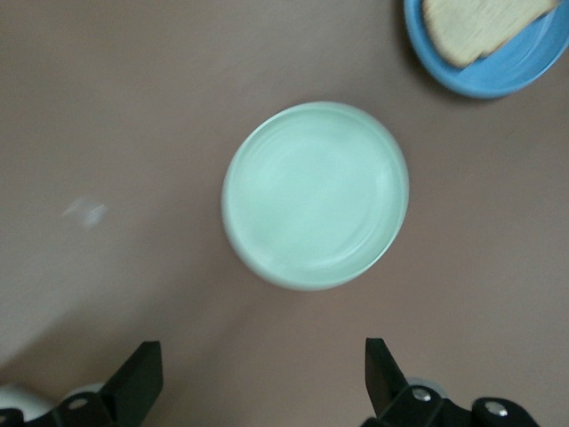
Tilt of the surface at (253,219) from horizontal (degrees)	11°
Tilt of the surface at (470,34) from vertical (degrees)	74°
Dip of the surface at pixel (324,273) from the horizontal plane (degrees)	23°
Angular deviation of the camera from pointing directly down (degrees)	15°
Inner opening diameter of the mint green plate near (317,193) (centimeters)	19.1 centimeters
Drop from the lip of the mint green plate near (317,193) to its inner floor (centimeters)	1.2 centimeters
